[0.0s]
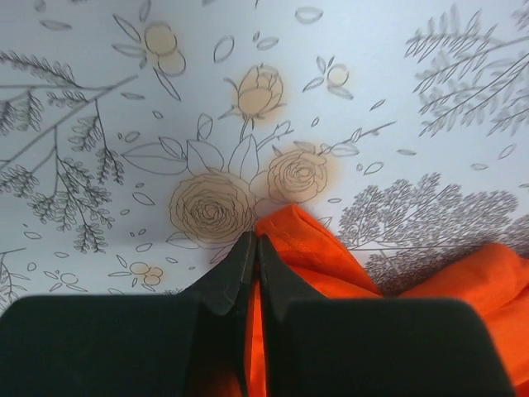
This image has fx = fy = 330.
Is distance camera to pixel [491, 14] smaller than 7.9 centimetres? no
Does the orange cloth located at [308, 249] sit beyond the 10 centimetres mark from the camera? yes
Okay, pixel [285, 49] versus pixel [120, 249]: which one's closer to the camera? pixel [285, 49]
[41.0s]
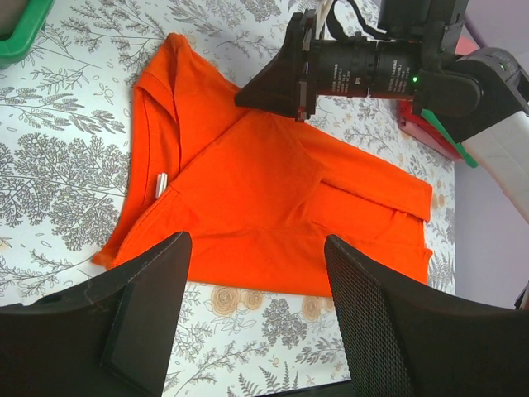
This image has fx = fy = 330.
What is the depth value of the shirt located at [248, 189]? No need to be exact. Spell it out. forty centimetres
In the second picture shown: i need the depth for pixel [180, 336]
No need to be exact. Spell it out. thirty-four centimetres
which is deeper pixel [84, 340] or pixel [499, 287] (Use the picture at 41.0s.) pixel [499, 287]
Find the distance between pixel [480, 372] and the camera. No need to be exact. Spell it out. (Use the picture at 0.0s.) three centimetres
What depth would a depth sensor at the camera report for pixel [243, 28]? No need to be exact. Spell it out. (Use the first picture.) eleven centimetres
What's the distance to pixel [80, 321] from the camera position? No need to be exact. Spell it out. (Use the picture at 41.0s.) six centimetres
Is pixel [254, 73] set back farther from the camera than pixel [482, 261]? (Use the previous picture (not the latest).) no
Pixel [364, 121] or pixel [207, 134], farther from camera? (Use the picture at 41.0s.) pixel [364, 121]
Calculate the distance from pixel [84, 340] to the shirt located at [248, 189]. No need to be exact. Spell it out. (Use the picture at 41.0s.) thirty-four centimetres
